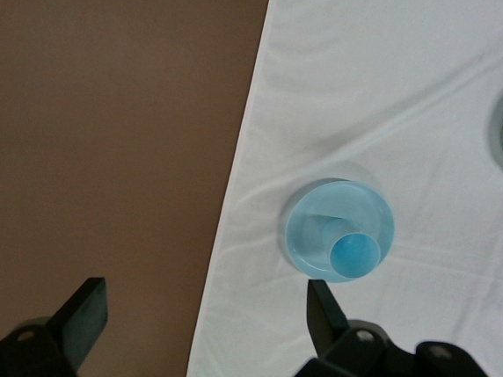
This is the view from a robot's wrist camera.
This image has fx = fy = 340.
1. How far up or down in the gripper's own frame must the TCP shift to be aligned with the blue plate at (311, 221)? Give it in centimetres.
down by 6 cm
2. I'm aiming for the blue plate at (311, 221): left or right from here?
right
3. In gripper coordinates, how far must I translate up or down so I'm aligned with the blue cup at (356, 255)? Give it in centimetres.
down by 11 cm
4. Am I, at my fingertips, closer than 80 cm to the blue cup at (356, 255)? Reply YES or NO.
YES
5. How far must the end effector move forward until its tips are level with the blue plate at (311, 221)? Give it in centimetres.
41 cm
